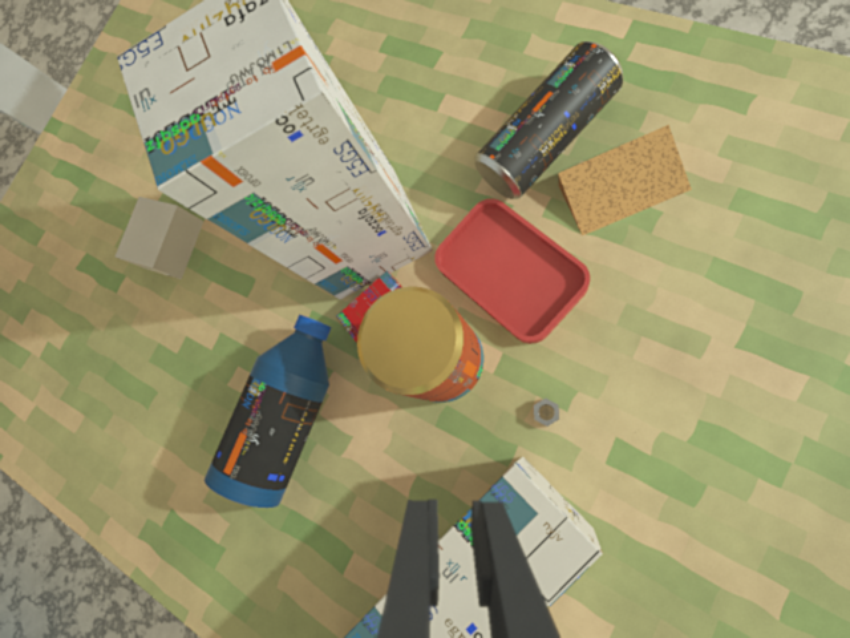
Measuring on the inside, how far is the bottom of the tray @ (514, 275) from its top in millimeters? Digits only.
11
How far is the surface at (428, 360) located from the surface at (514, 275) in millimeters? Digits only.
145
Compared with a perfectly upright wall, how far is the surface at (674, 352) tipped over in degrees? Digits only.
90
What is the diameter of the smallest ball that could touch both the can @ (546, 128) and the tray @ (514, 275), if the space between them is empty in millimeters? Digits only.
7
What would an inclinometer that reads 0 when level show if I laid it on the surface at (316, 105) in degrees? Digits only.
89
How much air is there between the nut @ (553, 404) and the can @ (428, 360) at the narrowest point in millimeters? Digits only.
49
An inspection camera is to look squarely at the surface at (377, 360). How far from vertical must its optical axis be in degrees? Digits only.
0
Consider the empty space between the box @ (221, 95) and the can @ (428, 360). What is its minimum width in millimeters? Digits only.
57
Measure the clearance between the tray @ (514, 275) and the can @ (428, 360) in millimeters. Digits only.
19
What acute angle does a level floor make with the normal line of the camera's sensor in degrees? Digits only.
71
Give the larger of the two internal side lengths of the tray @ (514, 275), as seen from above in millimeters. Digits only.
113
